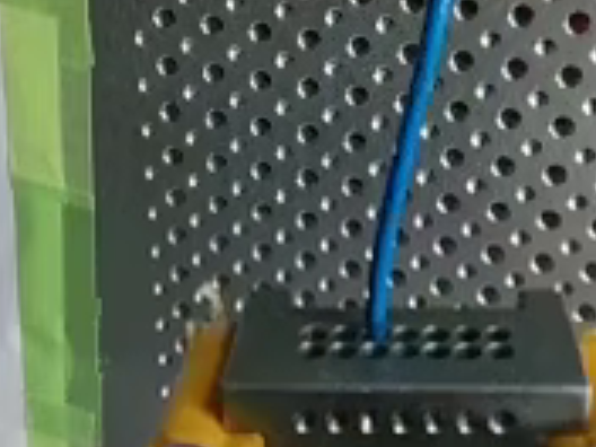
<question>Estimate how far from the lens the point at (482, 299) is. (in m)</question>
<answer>0.424 m</answer>
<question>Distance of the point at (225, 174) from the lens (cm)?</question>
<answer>43.4 cm</answer>
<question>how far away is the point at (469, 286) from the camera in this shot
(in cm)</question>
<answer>42.1 cm</answer>
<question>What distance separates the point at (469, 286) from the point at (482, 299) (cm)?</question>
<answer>0.9 cm</answer>
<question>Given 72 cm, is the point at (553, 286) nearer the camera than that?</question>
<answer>Yep</answer>
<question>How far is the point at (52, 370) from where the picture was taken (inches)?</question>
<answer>20.8 in</answer>
